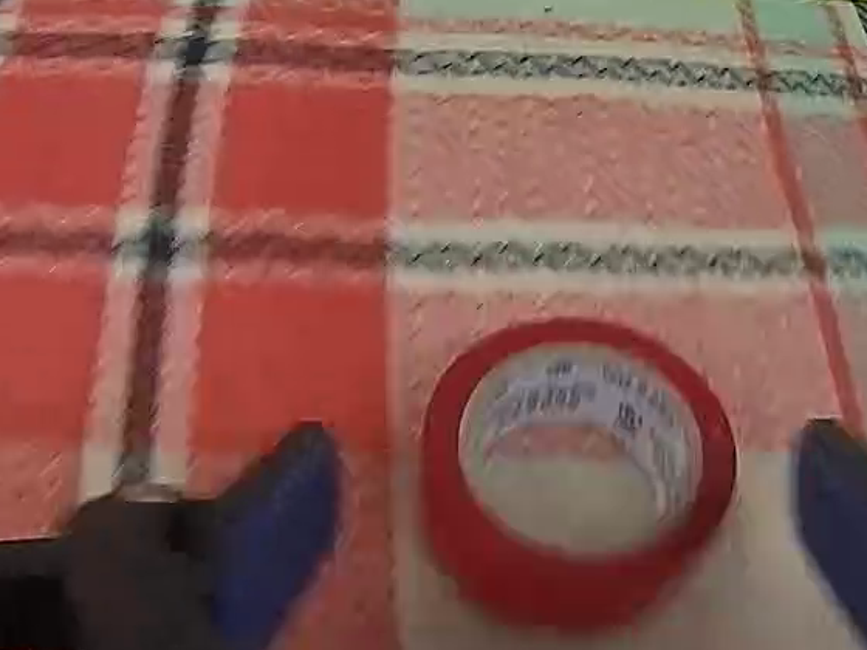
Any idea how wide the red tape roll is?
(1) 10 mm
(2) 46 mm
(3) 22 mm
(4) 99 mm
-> 2
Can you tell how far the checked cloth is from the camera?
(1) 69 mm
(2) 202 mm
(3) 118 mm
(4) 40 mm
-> 2
